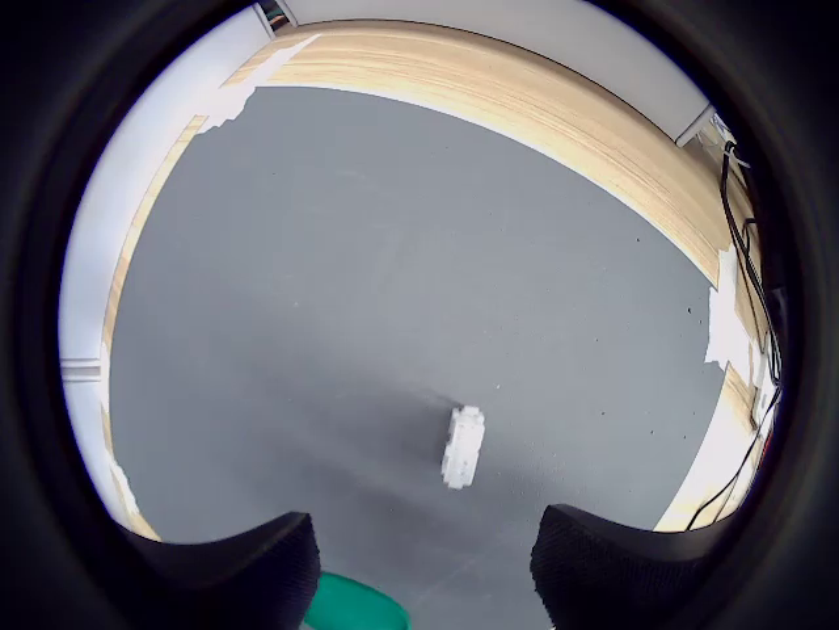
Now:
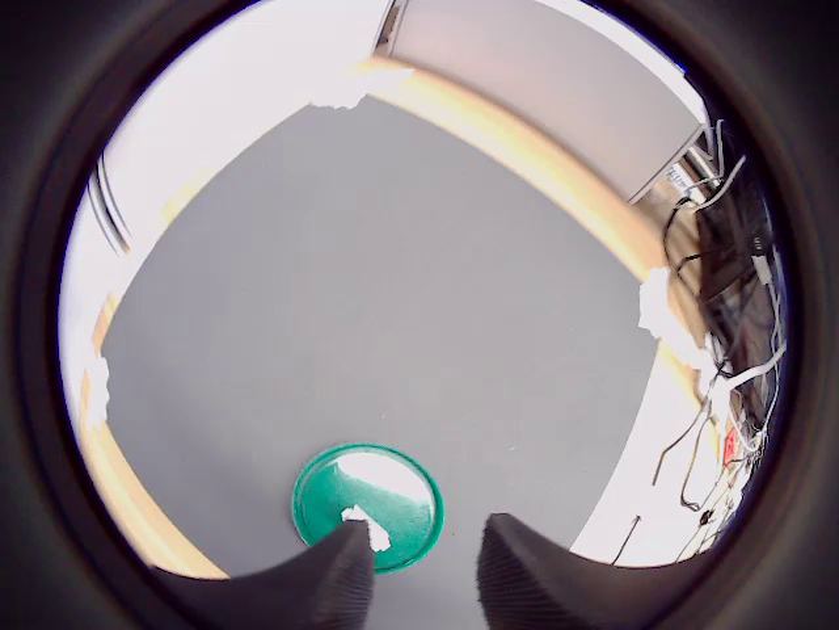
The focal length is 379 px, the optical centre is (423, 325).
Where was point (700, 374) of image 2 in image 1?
[759, 393]
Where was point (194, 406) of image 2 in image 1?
[188, 519]
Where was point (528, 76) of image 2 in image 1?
out of view
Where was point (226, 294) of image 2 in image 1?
[164, 424]
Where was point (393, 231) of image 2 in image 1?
[287, 317]
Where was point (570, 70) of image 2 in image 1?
out of view
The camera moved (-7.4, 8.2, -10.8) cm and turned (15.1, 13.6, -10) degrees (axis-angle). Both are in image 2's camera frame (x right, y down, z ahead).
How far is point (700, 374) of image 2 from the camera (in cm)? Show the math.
Same point in image 1: (759, 393)
Lens distortion: too large to triangulate
Estimated depth ≈ 26.0 cm
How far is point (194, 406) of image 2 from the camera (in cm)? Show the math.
Same point in image 1: (188, 519)
Lens distortion: too large to triangulate
Estimated depth ≈ 17.7 cm
